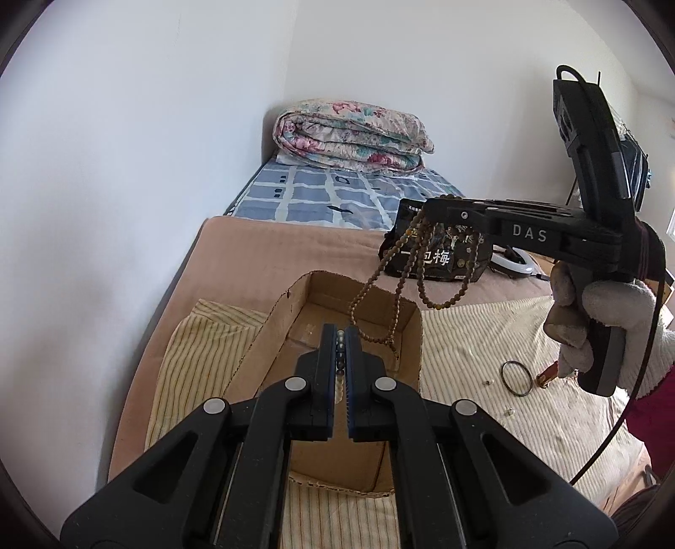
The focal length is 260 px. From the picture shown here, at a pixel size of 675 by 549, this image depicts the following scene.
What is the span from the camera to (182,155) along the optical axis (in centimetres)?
36.6

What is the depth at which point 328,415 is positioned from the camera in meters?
0.07

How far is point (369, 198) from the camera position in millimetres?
874

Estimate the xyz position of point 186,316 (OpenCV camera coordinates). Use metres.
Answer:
(-0.223, 0.072, 0.331)

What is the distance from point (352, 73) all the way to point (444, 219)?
1540 millimetres

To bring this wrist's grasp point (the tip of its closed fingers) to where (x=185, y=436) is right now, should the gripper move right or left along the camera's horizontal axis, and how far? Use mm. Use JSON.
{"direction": "left", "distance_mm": 42}

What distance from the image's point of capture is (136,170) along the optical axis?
0.25m

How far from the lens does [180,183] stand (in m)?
0.38

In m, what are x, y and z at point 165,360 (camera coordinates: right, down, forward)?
(-0.219, 0.118, 0.262)

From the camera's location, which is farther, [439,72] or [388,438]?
[439,72]

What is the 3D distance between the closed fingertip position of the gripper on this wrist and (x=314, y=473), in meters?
0.18

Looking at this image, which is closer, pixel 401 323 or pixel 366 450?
pixel 366 450

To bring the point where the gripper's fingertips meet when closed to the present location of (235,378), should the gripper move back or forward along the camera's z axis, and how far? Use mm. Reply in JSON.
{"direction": "forward", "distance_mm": 85}

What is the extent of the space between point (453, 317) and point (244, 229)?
0.46 m

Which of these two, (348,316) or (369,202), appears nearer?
(348,316)

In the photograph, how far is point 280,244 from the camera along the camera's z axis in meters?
0.53

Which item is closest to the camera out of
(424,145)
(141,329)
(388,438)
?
(388,438)

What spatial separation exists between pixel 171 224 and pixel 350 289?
0.32 m

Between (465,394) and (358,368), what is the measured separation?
0.31 metres

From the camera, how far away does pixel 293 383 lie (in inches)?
3.10

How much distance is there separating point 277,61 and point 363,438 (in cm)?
133.6

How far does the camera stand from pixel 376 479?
199 mm

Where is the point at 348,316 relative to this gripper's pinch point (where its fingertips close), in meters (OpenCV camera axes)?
(0.016, 0.039, 0.256)

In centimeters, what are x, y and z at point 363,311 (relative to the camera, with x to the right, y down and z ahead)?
(3.6, 6.6, 38.1)

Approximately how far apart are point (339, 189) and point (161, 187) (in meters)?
0.66

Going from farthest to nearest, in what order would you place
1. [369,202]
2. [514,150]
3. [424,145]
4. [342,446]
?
[514,150] > [424,145] > [369,202] > [342,446]

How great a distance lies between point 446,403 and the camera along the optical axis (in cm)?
28.8
